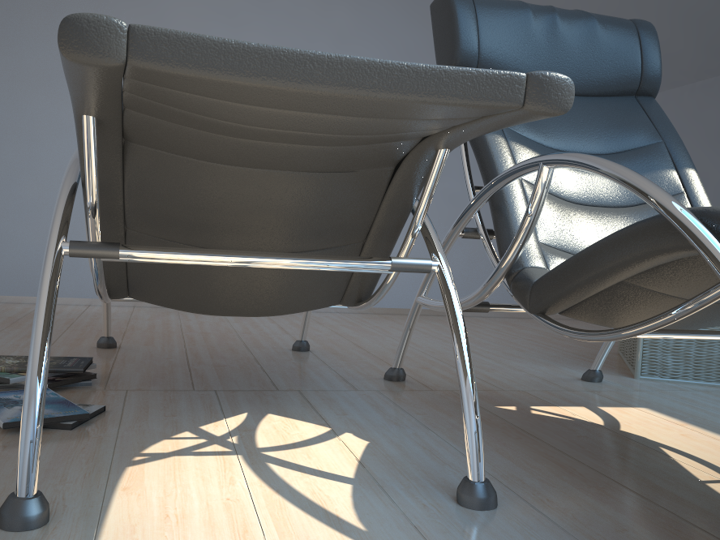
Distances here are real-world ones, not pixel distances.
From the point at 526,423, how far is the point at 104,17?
153 centimetres

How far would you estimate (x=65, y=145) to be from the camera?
13.5 ft

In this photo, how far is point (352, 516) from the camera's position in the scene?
3.96 feet

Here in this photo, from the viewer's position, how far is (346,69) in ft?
2.77

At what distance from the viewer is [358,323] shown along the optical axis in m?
4.07

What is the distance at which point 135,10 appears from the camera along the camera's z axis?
4167 mm

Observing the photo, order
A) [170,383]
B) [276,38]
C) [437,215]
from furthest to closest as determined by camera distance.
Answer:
[437,215]
[276,38]
[170,383]

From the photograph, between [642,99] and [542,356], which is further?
[542,356]

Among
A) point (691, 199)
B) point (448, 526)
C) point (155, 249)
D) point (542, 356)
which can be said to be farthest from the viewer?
point (542, 356)

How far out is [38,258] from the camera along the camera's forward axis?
4096 mm

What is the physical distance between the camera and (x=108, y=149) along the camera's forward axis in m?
1.34

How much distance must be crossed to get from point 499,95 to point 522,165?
733 millimetres

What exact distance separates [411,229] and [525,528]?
62cm

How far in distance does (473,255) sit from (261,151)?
3.66m

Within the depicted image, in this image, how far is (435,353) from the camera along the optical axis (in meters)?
3.08

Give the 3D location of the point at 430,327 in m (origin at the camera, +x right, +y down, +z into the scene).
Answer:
(0.40, 0.32, 4.08)

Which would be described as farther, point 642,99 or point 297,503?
point 642,99

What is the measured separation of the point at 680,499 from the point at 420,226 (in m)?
0.74

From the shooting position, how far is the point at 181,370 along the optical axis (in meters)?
2.39

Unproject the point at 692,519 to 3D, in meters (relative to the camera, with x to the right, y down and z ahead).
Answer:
(0.59, 0.45, 1.29)

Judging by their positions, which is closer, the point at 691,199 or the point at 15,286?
the point at 691,199

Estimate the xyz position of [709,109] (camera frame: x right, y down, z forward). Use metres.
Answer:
(2.00, -0.92, 4.15)

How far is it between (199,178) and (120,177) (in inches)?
6.5
